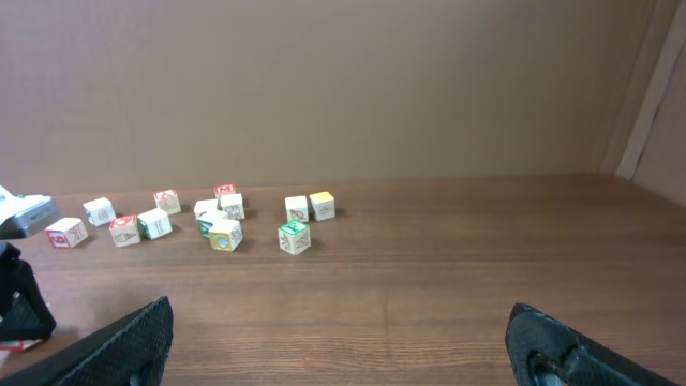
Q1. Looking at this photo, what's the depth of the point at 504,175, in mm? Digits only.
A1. 649

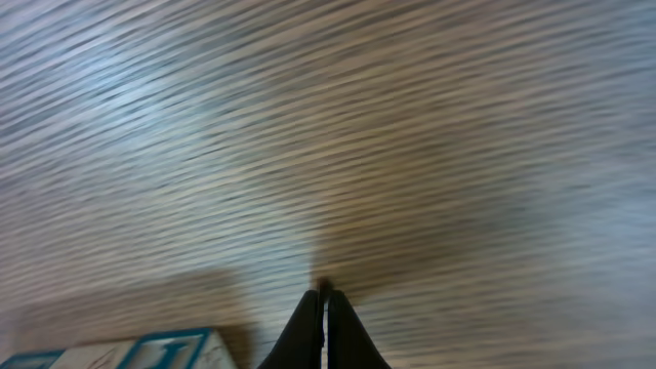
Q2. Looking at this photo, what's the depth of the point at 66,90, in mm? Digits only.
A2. 82

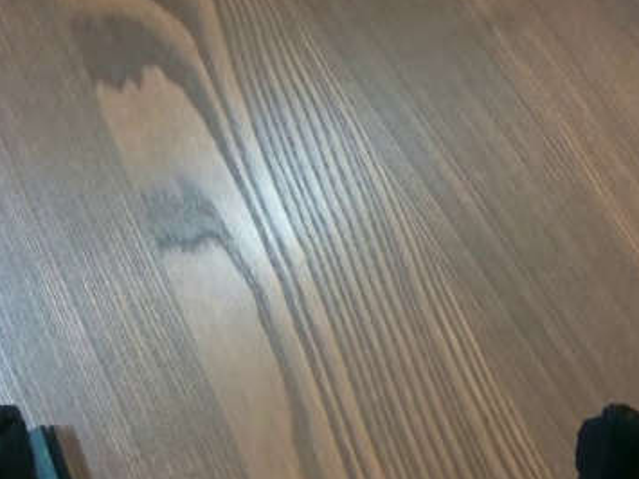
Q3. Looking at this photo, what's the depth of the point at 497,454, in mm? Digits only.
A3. 330

